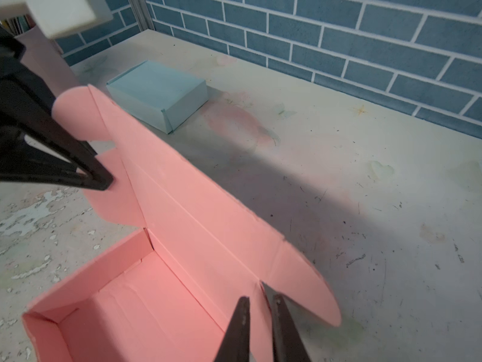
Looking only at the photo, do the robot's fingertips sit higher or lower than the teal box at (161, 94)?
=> Lower
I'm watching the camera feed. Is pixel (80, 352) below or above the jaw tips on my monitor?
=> Below
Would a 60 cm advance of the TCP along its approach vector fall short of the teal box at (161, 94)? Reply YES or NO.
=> NO
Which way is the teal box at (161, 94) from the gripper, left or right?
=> Left
